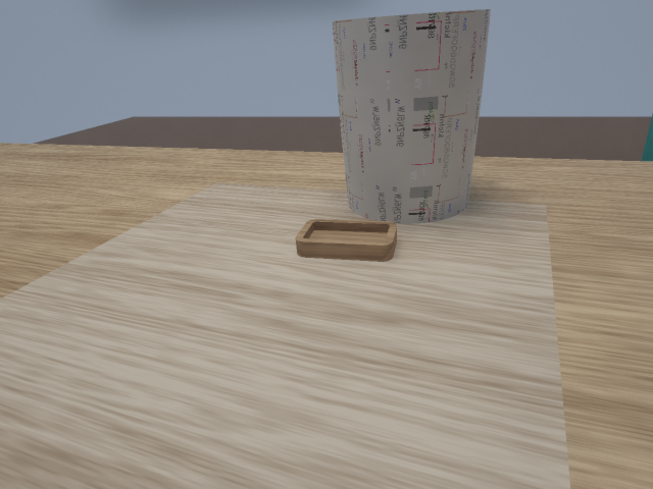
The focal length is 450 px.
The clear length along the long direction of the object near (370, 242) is 67 mm.
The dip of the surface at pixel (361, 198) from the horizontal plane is 87°.
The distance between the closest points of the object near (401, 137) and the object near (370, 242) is 28 mm.
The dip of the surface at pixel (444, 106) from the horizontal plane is 88°.
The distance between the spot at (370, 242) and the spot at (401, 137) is 97 mm.
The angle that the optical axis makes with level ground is 25°.
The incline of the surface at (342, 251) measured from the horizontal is 90°.
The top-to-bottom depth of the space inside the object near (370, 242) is 8 mm.
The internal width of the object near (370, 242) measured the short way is 35 mm.
